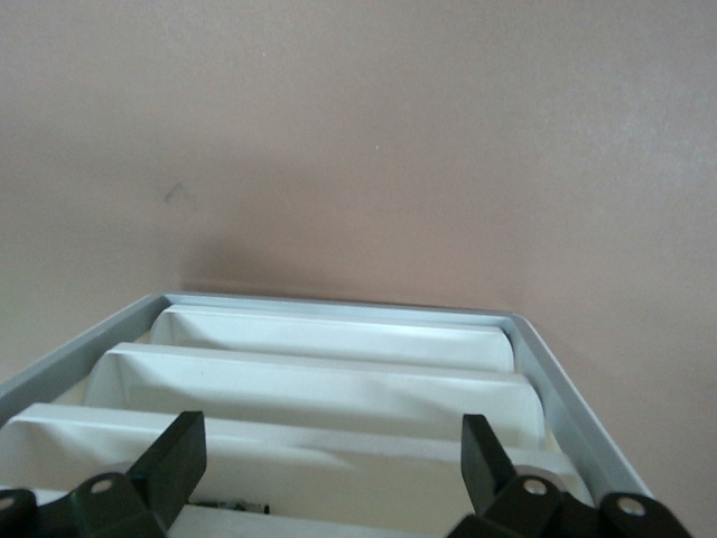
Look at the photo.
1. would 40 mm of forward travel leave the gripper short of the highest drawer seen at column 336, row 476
No
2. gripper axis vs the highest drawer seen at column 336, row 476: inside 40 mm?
Yes
